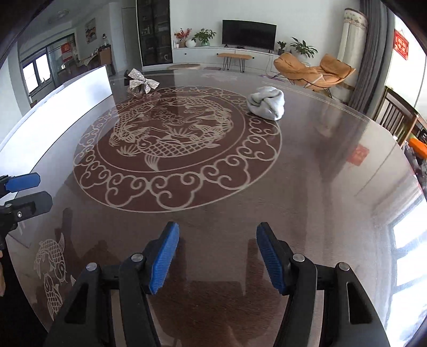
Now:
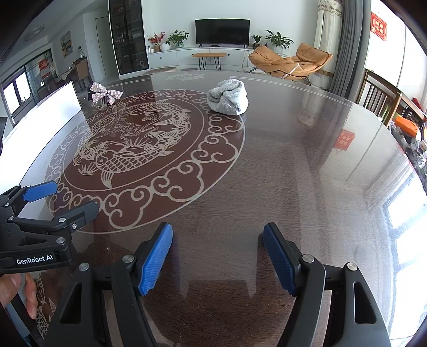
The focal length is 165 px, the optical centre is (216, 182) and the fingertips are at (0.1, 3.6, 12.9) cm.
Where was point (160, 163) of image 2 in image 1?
[208, 154]
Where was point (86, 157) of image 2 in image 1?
[125, 139]
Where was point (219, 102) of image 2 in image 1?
[259, 106]
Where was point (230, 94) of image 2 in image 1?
[271, 100]
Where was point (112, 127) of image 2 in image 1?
[152, 115]
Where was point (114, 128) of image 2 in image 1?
[154, 116]
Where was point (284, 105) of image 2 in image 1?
[304, 114]
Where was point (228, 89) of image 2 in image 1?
[269, 95]
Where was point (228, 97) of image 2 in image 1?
[269, 103]
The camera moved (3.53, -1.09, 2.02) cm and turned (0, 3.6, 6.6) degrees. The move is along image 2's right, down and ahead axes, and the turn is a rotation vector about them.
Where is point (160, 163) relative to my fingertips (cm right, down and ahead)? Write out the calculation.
In image 1: (208, 154)
Lens distortion: too large to triangulate
Depth ≈ 16.9 cm
Right of the camera ≈ -6.0 cm
Down from the camera ≈ -2.1 cm
Offset = (right, down, depth) - fingertips = (-6.0, -2.1, 16.9) - (0.1, 3.6, 12.9) = (-6.1, -5.7, 4.0) cm
Is that point where the fingertips would close? no
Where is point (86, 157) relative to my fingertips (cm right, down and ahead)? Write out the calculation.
In image 1: (125, 139)
Lens distortion: too large to triangulate
Depth ≈ 18.4 cm
Right of the camera ≈ -19.2 cm
Down from the camera ≈ -3.8 cm
Offset = (right, down, depth) - fingertips = (-19.2, -3.8, 18.4) - (0.1, 3.6, 12.9) = (-19.3, -7.4, 5.5) cm
Is that point where the fingertips would close? no
